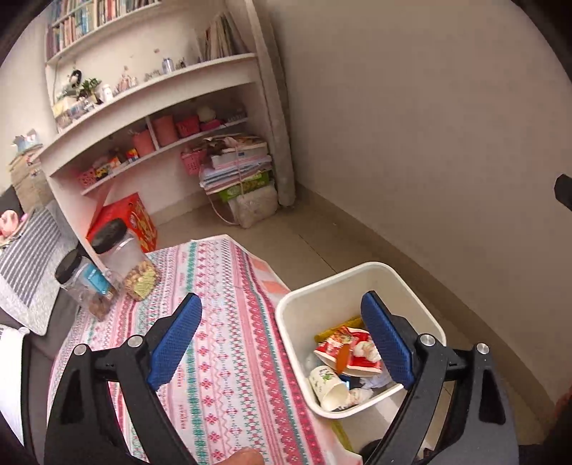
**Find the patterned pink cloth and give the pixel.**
(222,322)

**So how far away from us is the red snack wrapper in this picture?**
402 millimetres

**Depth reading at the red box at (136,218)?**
901 millimetres

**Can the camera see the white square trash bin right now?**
Yes

